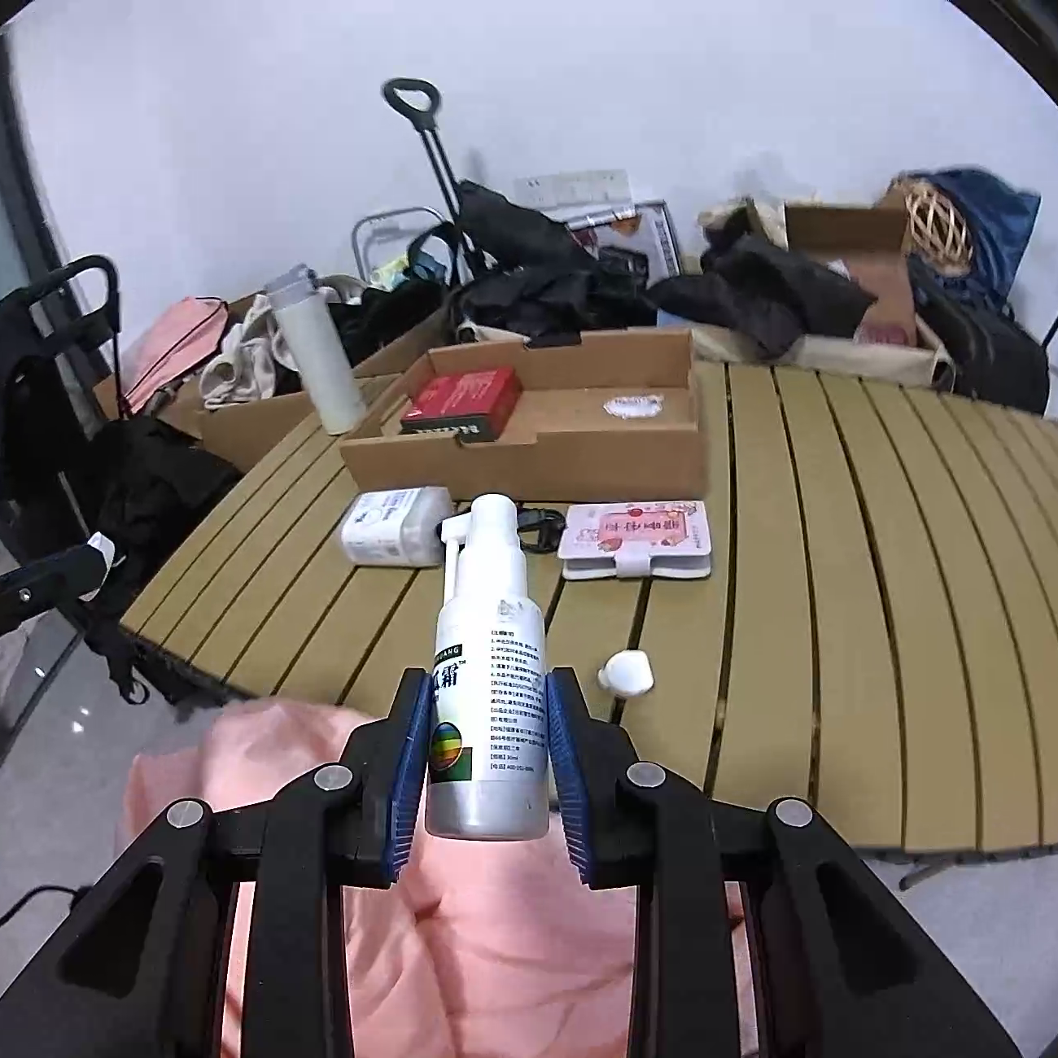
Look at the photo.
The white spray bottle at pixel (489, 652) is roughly 2.6 cm across.
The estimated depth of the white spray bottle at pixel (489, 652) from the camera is 11.1 cm.
